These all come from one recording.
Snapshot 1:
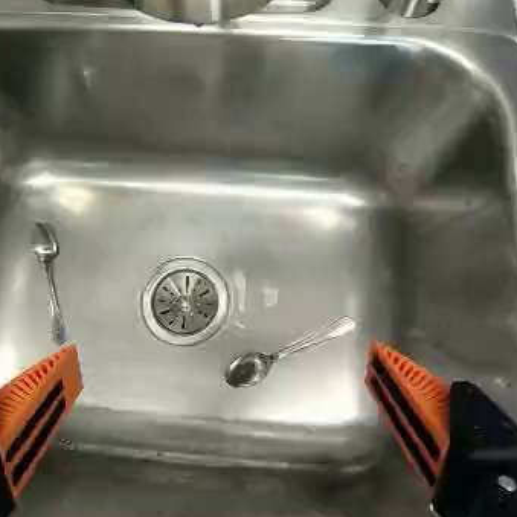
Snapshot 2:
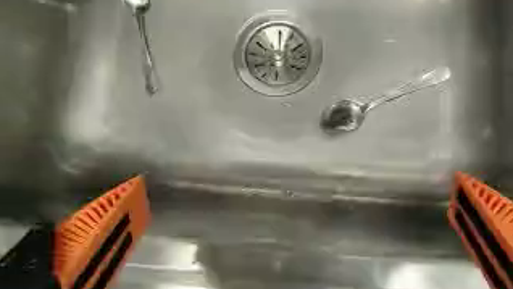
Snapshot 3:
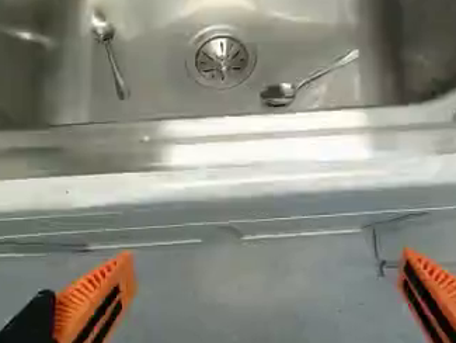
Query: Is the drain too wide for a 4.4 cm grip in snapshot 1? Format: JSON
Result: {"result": true}
